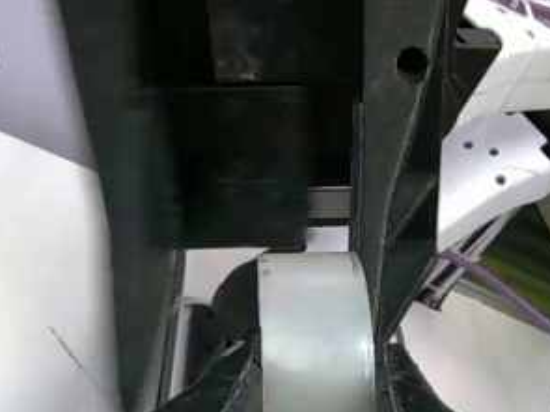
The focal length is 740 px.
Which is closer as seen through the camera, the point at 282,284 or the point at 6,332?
the point at 282,284

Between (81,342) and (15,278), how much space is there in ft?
0.234

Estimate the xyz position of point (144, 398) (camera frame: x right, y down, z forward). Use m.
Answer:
(-0.029, 0.043, 0.163)

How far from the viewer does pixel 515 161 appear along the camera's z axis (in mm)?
496

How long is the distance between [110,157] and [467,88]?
0.207 m

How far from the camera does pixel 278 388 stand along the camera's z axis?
0.123m

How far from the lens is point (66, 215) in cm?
66.4

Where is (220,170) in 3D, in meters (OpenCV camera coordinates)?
(-0.015, -0.010, 0.212)

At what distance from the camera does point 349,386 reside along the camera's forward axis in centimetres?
12.3

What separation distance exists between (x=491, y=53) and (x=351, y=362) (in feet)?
0.816

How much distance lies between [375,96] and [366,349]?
0.067 metres

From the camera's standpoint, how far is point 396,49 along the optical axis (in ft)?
0.562

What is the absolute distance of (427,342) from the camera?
0.778 meters

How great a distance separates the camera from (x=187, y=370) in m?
0.589

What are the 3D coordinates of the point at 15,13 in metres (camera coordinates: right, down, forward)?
(-0.228, -0.169, 0.693)

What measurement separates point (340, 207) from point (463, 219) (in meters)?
0.286

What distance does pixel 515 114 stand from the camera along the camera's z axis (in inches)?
20.24

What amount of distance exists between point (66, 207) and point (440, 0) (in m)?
0.549

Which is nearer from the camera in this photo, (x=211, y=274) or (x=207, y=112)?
(x=207, y=112)

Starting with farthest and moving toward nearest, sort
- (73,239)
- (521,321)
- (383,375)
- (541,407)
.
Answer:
(521,321)
(541,407)
(73,239)
(383,375)

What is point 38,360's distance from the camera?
1.733 ft

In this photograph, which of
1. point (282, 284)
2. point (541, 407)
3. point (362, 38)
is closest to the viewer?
point (282, 284)

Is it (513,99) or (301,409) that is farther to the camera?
(513,99)
